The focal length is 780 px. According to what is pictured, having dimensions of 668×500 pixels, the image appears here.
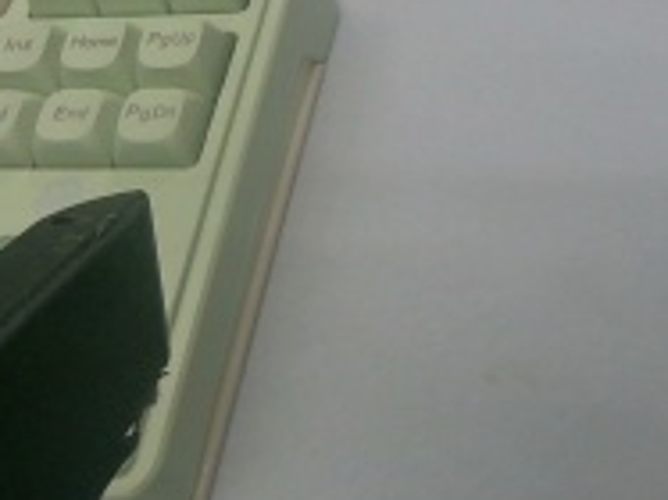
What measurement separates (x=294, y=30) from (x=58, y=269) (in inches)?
5.12

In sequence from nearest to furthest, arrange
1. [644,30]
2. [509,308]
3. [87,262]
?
[87,262] → [509,308] → [644,30]

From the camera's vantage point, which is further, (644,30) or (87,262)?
(644,30)

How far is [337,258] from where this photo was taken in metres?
0.179

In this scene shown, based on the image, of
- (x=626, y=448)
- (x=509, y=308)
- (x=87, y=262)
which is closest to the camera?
(x=87, y=262)

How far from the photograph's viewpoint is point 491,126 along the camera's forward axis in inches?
7.55

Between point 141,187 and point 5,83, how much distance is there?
4.6 centimetres

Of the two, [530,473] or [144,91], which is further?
[144,91]

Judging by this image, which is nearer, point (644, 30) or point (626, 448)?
point (626, 448)

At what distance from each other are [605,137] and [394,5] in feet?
0.258

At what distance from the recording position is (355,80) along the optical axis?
211 mm

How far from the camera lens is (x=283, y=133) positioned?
18.9cm

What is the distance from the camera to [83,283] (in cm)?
8.2

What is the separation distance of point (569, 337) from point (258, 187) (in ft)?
0.245

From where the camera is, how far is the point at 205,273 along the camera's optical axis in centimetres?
15.5

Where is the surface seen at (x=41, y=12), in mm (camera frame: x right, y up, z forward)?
(-71, 59, 201)

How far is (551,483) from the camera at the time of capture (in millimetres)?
140

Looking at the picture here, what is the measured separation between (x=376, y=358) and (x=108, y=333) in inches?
3.33

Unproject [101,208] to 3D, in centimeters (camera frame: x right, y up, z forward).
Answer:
(-2.6, 0.5, 9.3)

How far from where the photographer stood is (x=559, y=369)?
15.2 centimetres

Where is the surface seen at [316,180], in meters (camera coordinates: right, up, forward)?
(-0.004, 0.017, 0.194)

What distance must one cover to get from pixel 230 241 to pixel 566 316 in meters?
0.071

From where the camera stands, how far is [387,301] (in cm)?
17.0
